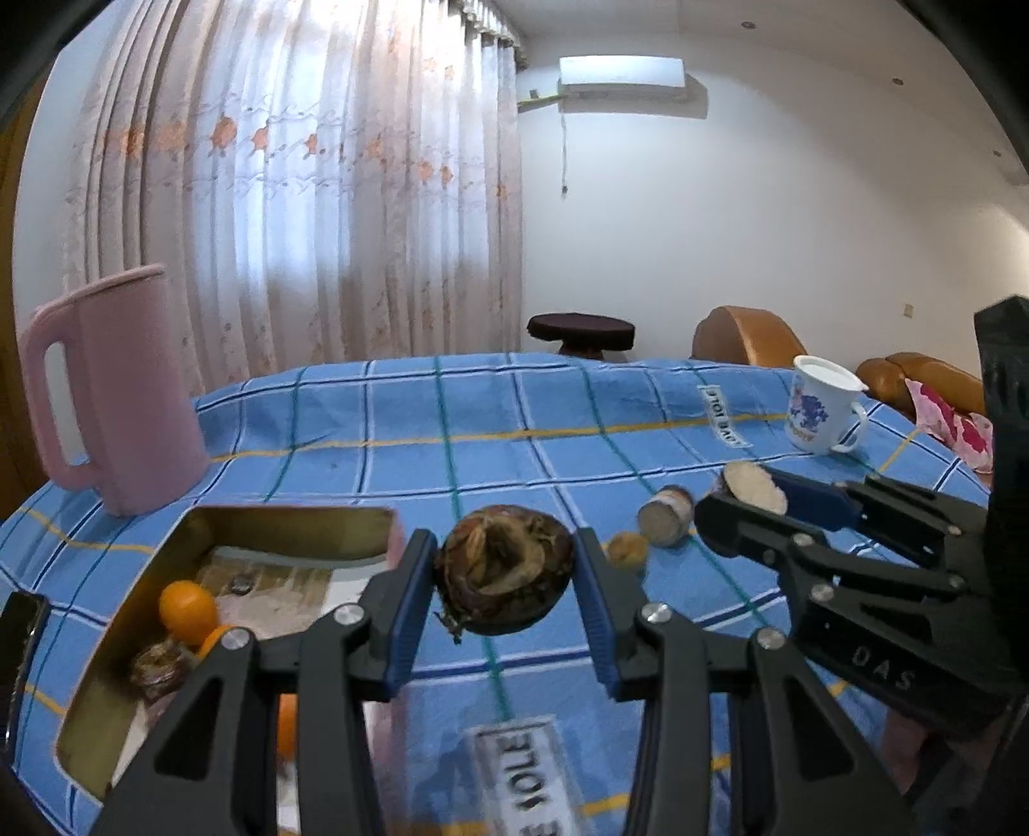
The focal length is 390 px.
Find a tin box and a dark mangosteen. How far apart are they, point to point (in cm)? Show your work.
Tin box: at (192, 534), depth ~ 18.7 cm
Dark mangosteen: at (504, 568), depth ~ 10.1 cm
Offset across the image ~ 19.9 cm
Depth offset = 18.7 - 10.1 = 8.6 cm
Straight-line distance = sqrt(offset across the image**2 + depth offset**2) = sqrt(19.9**2 + 8.6**2) = 21.7 cm
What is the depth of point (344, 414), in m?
0.373
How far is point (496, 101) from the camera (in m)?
1.671
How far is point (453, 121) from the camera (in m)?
1.432
